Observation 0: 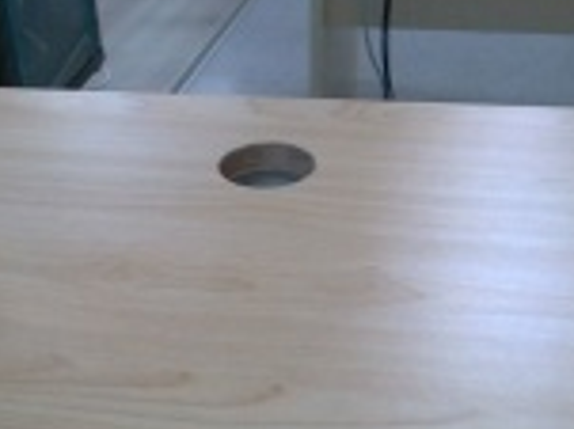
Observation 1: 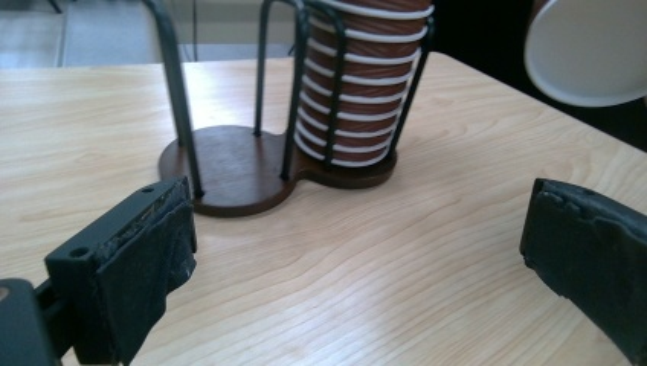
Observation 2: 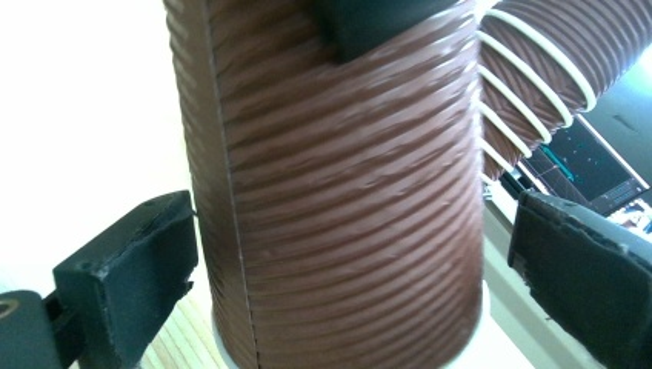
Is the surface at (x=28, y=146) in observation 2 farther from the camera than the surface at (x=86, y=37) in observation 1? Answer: nope
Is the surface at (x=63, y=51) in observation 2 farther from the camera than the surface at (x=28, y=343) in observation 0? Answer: nope
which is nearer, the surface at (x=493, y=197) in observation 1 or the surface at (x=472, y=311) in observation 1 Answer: the surface at (x=472, y=311) in observation 1
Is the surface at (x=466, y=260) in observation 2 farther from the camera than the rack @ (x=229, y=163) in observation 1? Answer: nope
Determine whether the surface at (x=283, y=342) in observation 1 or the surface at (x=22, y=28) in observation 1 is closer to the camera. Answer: the surface at (x=283, y=342) in observation 1
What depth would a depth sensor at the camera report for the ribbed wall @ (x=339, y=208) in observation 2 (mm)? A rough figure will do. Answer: 59 millimeters
